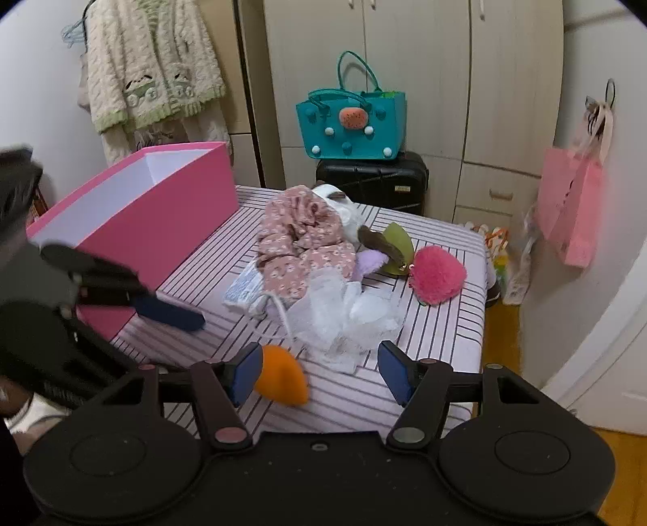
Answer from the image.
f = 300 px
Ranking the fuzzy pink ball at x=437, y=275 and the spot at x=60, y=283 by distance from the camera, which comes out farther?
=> fuzzy pink ball at x=437, y=275
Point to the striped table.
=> x=437, y=324
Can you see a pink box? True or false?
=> True.
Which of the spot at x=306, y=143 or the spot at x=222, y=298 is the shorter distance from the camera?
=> spot at x=222, y=298
